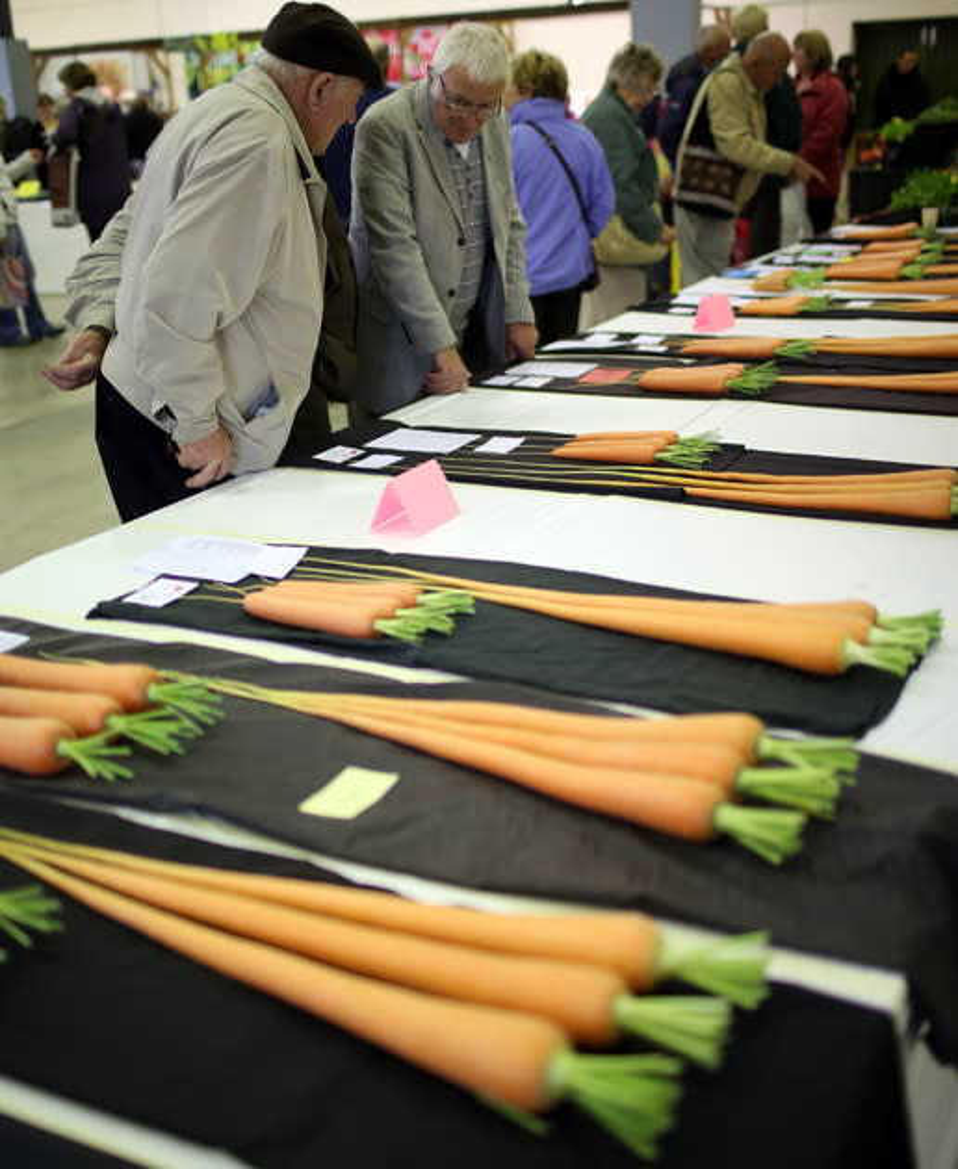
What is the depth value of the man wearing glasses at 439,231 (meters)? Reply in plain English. About 3.61 metres.
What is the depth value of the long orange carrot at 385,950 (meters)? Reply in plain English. About 1.72 metres.
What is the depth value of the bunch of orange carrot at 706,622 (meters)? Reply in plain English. About 2.22 metres.
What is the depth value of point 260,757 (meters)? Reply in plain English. About 2.05 metres.
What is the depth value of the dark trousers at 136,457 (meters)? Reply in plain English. About 3.07 metres.
